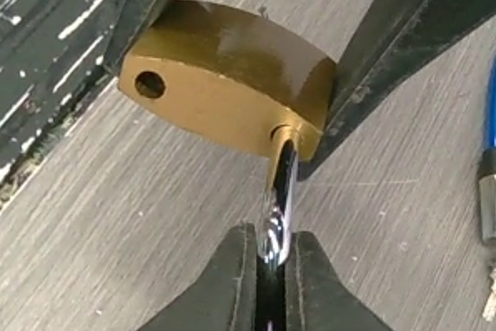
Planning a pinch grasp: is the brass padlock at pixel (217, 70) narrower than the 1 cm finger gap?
No.
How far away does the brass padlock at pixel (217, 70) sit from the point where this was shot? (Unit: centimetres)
15.0
